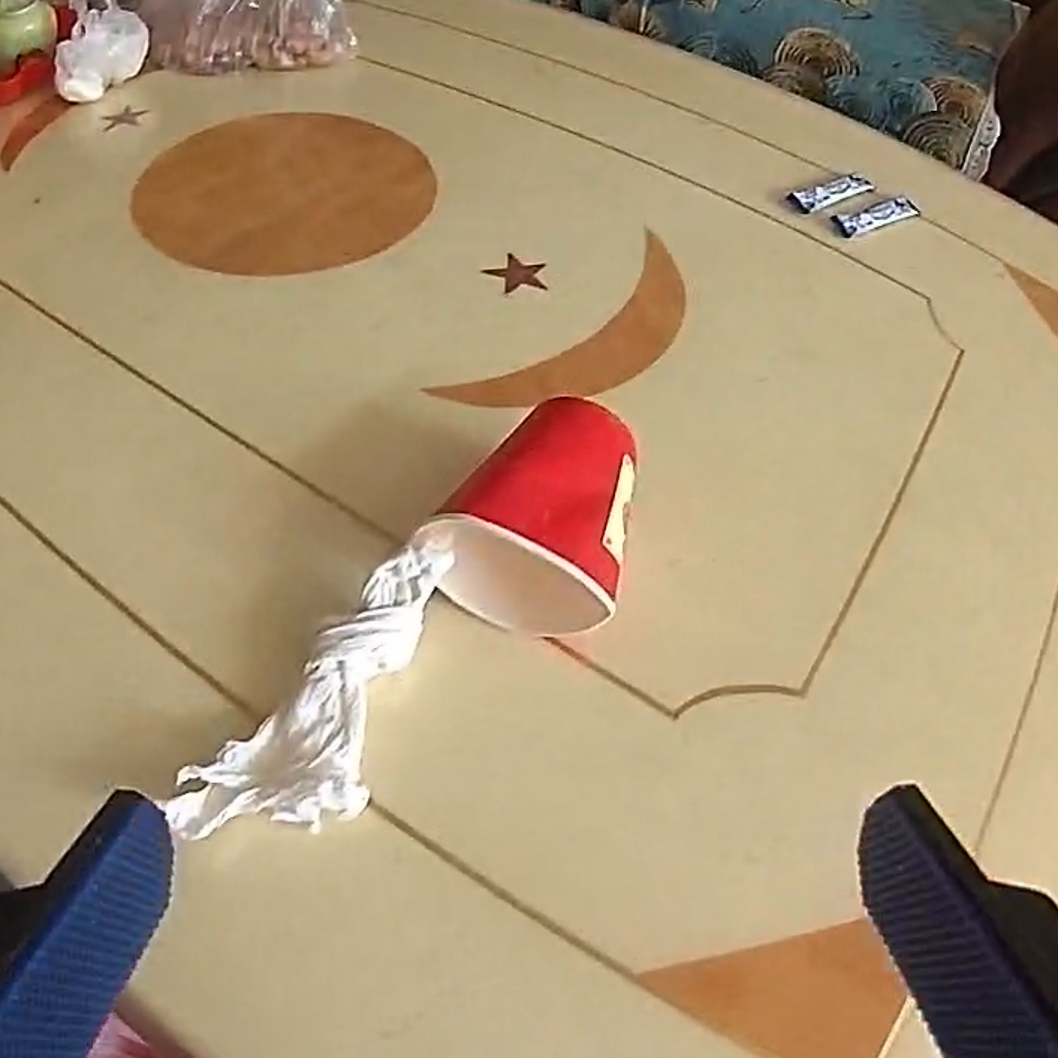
[request] Left or right: which direction should I push the twisted white tissue seen at 295,766 to close its gap with the photo's centre line?
[reply] Right.
[request] Suppose you tipped the photo onto its side so its top edge faced right. Which of the twisted white tissue seen at 295,766 or the red cup seen at 536,524 would sit nearer the right edge?
[reply] The red cup.
[request] If I drag the twisted white tissue seen at 295,766 straight toward the red cup seen at 536,524, which way does it move in the image, right or left?
[reply] Right.
[request] Starting a slow downward pan at the top of the picture, which would a viewer see before the other: the red cup seen at 536,524 or the twisted white tissue seen at 295,766?
[reply] The red cup.
